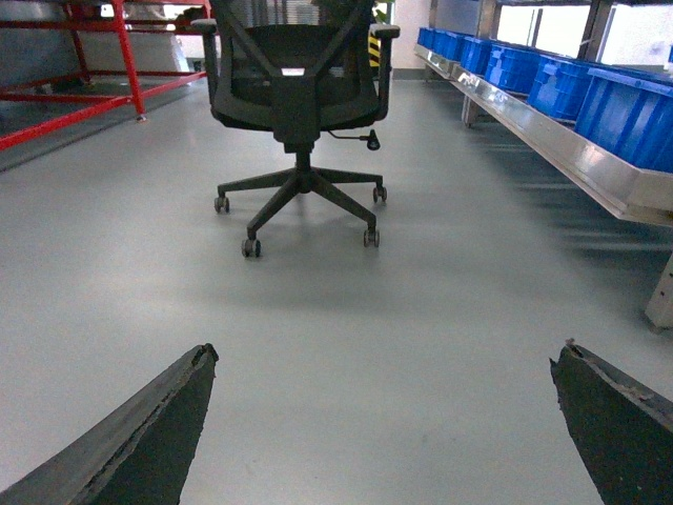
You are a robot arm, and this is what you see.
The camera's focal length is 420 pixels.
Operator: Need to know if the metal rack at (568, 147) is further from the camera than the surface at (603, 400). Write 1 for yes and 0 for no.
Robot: 1
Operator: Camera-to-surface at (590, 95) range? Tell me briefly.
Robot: Depth: 109.1 cm.
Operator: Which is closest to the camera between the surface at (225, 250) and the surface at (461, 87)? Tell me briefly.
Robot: Going with the surface at (225, 250).
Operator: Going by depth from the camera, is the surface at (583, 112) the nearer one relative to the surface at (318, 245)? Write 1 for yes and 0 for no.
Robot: 1
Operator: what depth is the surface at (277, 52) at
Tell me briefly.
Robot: About 112.3 cm.
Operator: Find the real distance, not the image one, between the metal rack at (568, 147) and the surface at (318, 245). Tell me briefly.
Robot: Close to 76.8 cm.
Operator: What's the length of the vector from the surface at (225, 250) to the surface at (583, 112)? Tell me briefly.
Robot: Roughly 109.7 cm.
